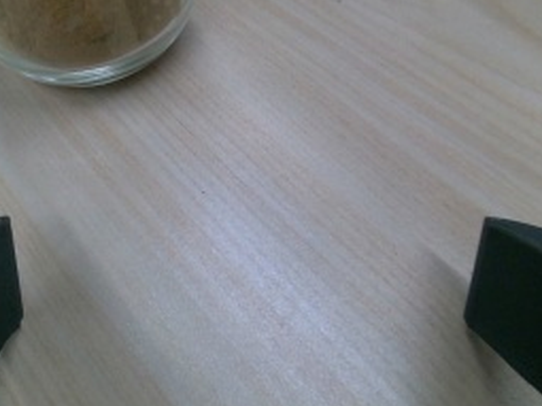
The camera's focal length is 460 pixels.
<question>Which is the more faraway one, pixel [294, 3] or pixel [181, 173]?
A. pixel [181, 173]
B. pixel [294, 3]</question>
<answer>B.</answer>
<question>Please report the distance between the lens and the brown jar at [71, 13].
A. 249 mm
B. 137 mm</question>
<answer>B.</answer>
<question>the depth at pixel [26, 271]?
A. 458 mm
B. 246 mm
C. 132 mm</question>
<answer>C.</answer>
